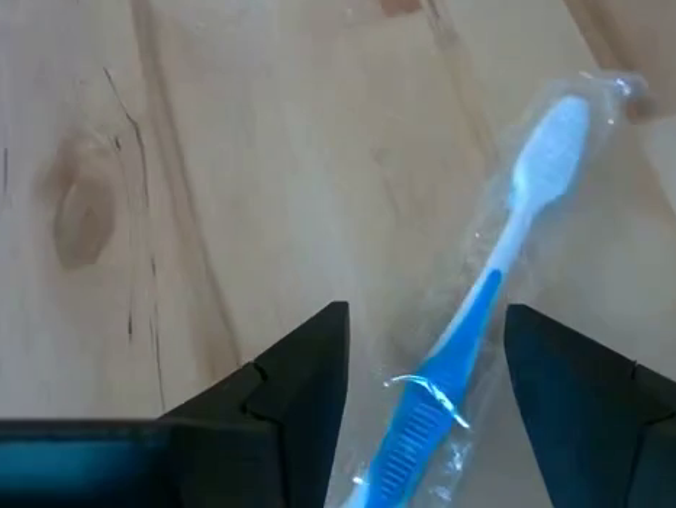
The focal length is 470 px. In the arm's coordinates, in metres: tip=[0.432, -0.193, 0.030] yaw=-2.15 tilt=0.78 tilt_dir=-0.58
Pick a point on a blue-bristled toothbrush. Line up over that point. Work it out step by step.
Blue-bristled toothbrush: at (553, 147)
Going straight down, the gripper lands at: (425, 342)
Error right in the picture ~ 0.037 m
Error up in the picture ~ 0.053 m
Picture right, in the arm's axes = (cos(yaw), sin(yaw)) = (cos(-2.15), sin(-2.15)) = (-0.547, -0.837)
Picture up, in the arm's axes = (-sin(yaw), cos(yaw)) = (0.837, -0.547)
Move = error right * picture right + error up * picture up = 0.037 * (-0.547, -0.837) + 0.053 * (0.837, -0.547) = (0.024, -0.060) m
New position = tip + move = (0.432, -0.193) + (0.024, -0.060) = (0.456, -0.253) m
Length of the move = sqrt(0.024**2 + (-0.060)**2) = 0.065 m
Lined up before the move (within 0.02 m)? 0.065 >= 0.02, so no
